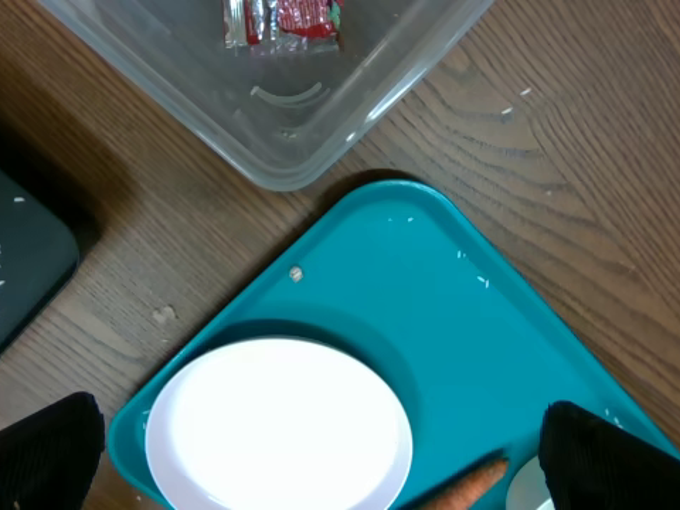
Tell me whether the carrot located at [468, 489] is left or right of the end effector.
right
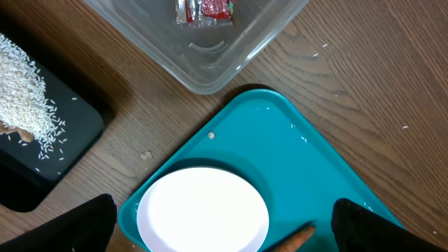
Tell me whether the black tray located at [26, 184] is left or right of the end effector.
left
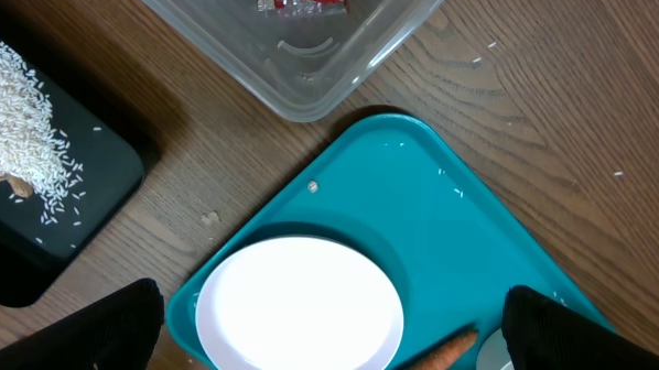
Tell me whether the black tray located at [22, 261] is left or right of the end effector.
left
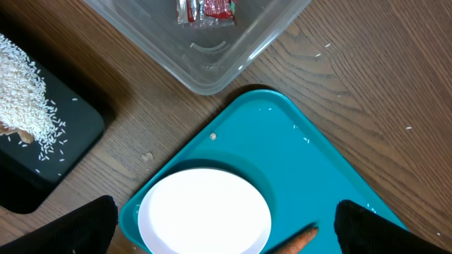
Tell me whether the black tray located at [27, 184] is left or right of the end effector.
left
